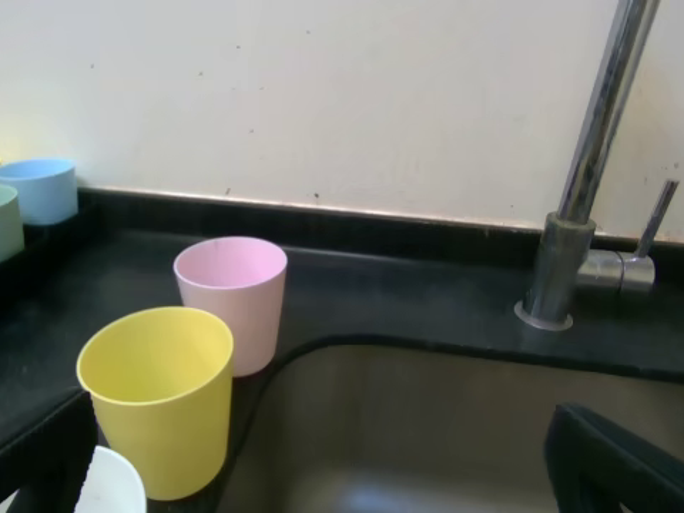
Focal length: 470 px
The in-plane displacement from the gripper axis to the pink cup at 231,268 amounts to 7.7cm left and 10.3cm down.
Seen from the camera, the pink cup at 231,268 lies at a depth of 36.2cm.
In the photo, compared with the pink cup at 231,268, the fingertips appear lower.
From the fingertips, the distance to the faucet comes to 34.0cm.
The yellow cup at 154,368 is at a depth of 27.1cm.
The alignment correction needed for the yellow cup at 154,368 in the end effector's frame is 10.2cm left and 11.0cm down.
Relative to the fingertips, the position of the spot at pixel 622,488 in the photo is lower.
